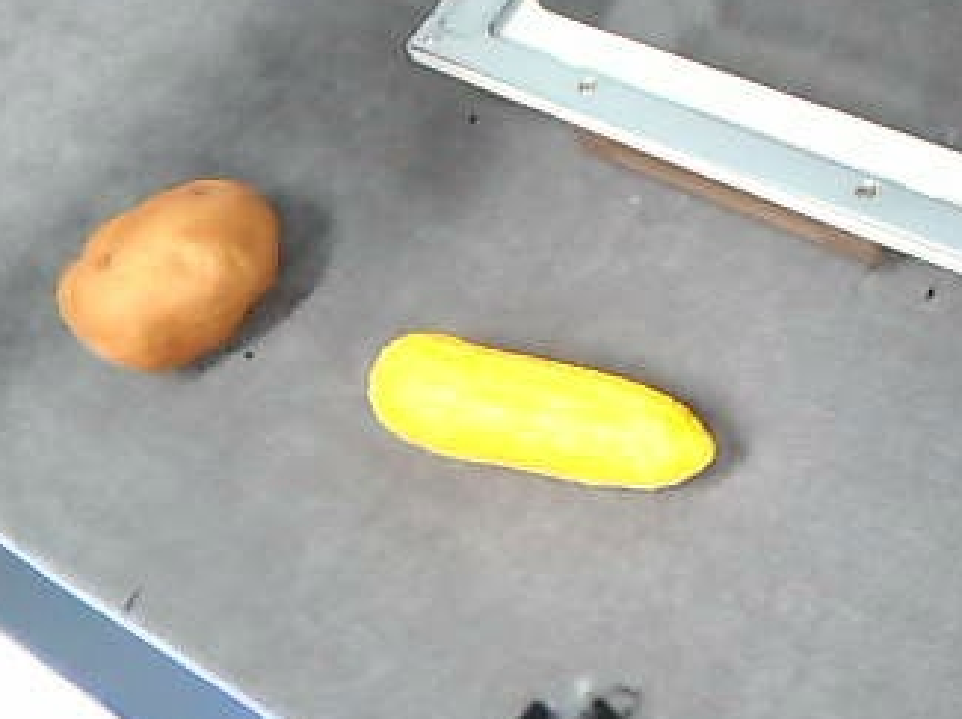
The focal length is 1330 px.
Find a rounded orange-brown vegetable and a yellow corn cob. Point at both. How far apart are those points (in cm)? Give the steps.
Rounded orange-brown vegetable: at (167, 279), depth ≈ 52.8 cm
Yellow corn cob: at (454, 397), depth ≈ 48.2 cm
Gap in the image plane ≈ 12.7 cm
Depth gap = 52.8 - 48.2 = 4.6 cm
Distance = √(gap in the image plane² + depth gap²) = √(12.7² + 4.6²) = 13.5 cm
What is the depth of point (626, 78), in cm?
51.5
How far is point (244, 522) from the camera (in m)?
0.535
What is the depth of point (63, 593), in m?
0.557
